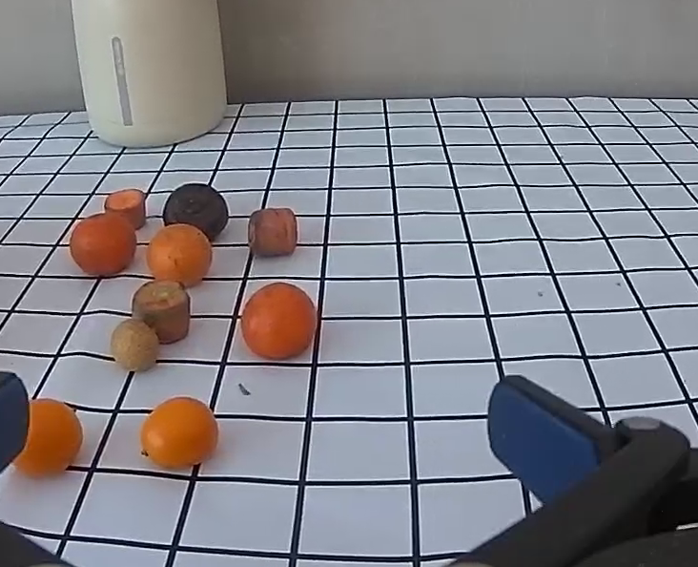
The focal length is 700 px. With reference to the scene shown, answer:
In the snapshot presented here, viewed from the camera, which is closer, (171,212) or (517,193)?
(171,212)

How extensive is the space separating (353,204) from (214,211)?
0.10 m

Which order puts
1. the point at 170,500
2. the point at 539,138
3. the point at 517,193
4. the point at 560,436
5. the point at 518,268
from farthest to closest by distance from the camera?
the point at 539,138, the point at 517,193, the point at 518,268, the point at 170,500, the point at 560,436

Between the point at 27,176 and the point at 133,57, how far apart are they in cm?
13.7

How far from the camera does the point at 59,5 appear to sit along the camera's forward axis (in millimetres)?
661

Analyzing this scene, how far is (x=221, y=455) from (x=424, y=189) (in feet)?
0.92

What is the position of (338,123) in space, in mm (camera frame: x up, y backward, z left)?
(144, -636, 9)

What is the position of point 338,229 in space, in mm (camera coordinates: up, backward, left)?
(36, -476, 7)

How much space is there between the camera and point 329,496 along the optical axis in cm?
28.7

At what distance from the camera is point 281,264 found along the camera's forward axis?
17.28 inches

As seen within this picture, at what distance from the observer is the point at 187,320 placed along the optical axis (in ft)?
1.22

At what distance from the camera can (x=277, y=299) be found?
0.35m

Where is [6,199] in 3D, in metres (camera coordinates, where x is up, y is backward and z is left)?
(0.065, -0.523, 0.275)

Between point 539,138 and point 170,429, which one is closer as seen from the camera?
point 170,429

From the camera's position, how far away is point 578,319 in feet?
1.26

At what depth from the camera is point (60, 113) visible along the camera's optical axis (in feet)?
2.25

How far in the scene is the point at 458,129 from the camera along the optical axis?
619 mm

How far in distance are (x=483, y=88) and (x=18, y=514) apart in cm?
59.8

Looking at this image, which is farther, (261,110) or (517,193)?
(261,110)

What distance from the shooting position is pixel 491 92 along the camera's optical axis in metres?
0.71

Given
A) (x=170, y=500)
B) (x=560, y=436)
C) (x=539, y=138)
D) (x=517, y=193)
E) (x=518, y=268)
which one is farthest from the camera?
(x=539, y=138)

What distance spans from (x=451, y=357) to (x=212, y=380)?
121 mm

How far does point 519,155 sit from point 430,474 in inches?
13.57
